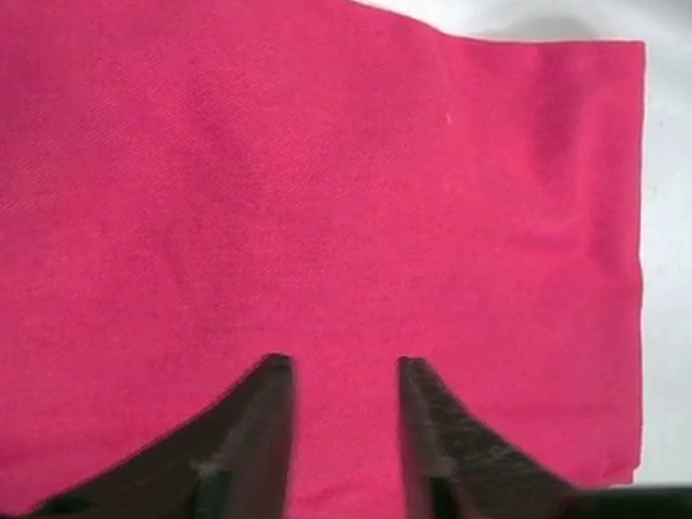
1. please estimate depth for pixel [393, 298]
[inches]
That's 13.1in.
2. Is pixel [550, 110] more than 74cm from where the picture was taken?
no
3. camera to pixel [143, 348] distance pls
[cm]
27.3cm from the camera.
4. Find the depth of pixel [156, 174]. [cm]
Depth: 27.3cm.
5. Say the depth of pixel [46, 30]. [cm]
The depth is 25.6cm.
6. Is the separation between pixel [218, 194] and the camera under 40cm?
yes
